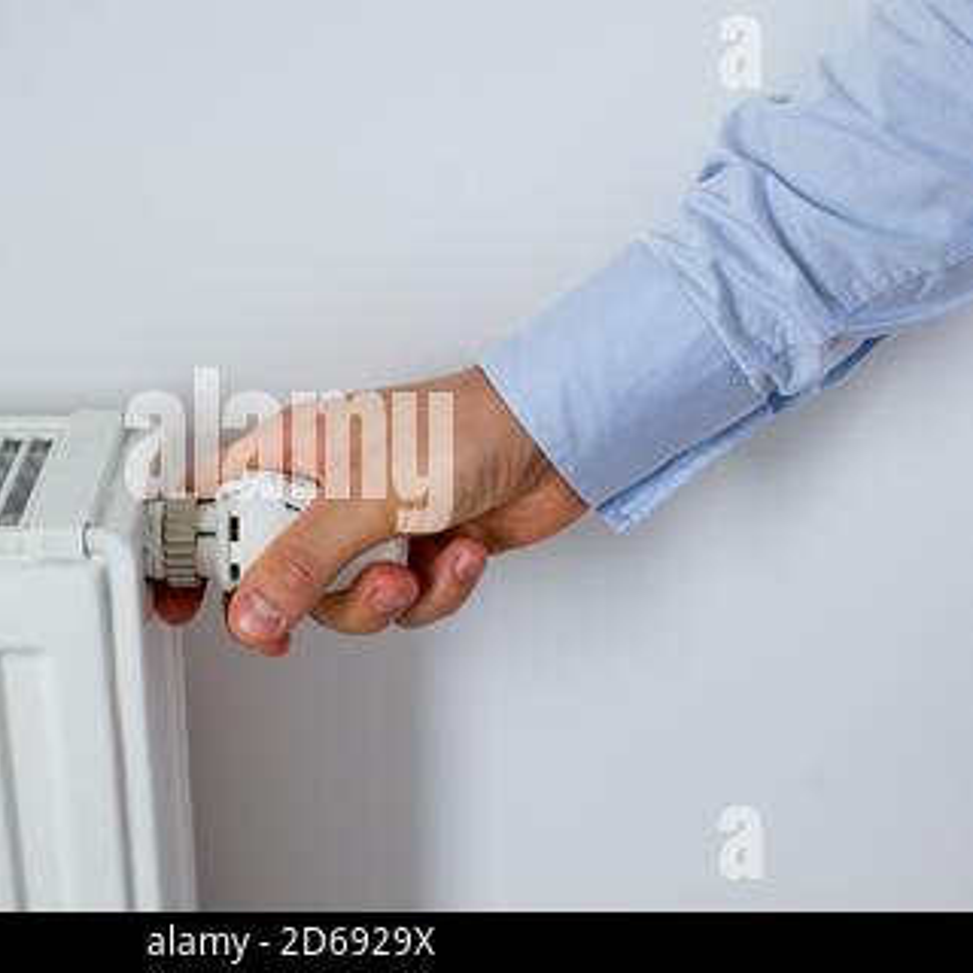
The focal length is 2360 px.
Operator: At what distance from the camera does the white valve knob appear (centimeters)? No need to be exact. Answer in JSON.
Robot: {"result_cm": 80}
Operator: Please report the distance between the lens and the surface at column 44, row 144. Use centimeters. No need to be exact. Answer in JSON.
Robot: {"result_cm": 86}
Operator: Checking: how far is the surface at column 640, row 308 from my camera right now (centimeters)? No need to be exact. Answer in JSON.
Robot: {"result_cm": 81}
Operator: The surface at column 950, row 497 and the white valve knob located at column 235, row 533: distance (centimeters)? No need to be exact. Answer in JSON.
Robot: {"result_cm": 29}
